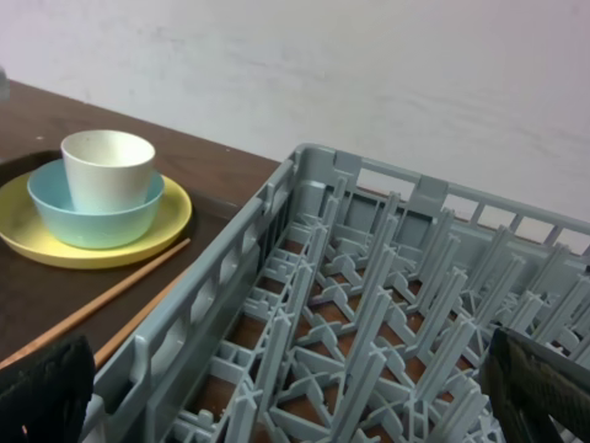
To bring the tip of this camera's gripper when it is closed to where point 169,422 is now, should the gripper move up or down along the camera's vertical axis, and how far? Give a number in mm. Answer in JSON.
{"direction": "down", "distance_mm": 79}

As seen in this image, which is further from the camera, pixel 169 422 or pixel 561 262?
pixel 561 262

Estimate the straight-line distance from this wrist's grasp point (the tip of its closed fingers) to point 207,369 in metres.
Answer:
0.197

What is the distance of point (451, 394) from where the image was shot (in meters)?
0.292

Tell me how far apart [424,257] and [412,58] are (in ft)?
0.877

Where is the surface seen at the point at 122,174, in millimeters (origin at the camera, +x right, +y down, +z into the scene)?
(-145, -40, 328)

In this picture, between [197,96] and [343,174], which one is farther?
[197,96]

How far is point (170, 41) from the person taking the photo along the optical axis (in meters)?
0.601

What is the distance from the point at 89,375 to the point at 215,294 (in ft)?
0.538

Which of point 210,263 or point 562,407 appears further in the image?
point 210,263

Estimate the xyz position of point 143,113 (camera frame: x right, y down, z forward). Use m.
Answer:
(-0.258, -0.183, 0.666)

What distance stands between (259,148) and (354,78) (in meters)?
0.180

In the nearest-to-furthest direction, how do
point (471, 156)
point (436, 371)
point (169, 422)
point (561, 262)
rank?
point (169, 422) → point (436, 371) → point (561, 262) → point (471, 156)

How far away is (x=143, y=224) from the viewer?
1.206 ft

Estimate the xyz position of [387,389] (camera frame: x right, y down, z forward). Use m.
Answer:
(0.066, 0.119, 0.285)

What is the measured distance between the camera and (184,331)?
22.3 cm

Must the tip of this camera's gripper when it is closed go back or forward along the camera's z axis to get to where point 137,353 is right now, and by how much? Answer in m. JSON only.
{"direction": "forward", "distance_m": 0.082}

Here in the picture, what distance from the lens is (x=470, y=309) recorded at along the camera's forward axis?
1.322 feet

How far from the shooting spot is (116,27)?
0.615 metres

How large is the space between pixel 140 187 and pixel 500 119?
0.450 metres

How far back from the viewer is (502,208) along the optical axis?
0.411 meters

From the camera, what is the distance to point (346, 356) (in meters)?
0.313

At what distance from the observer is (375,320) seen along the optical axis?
0.878ft

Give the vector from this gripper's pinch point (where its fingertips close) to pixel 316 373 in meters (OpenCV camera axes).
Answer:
(0.019, 0.076, 0.196)

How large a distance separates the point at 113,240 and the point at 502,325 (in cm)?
36.4

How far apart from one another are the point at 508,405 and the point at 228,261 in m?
0.212

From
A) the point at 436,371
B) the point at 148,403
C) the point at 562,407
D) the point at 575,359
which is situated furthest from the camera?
the point at 575,359
